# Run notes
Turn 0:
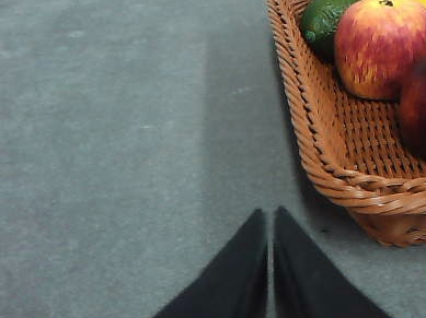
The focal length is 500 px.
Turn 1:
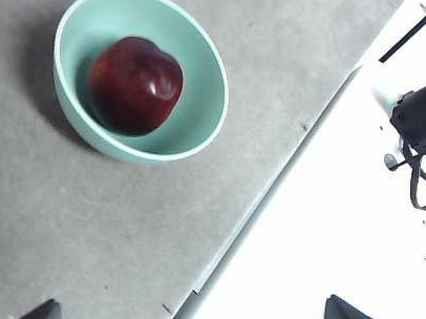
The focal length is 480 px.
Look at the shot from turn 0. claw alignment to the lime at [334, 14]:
4.8 cm to the right, 0.1 cm up
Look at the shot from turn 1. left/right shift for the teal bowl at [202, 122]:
0.4 cm to the right
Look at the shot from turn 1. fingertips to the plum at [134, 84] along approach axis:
19.9 cm
